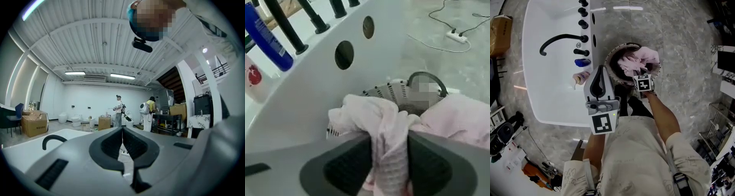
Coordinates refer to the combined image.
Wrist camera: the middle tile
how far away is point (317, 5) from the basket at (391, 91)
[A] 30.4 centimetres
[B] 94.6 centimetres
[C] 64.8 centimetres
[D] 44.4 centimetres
[B] 94.6 centimetres
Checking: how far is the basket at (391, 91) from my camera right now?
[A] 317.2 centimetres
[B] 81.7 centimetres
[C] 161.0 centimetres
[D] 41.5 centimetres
[D] 41.5 centimetres
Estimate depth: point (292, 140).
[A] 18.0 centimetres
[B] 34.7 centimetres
[B] 34.7 centimetres
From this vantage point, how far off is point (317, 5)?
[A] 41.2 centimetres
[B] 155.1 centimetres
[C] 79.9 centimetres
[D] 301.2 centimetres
[C] 79.9 centimetres
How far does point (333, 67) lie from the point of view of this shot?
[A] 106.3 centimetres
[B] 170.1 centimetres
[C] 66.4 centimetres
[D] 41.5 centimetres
[D] 41.5 centimetres
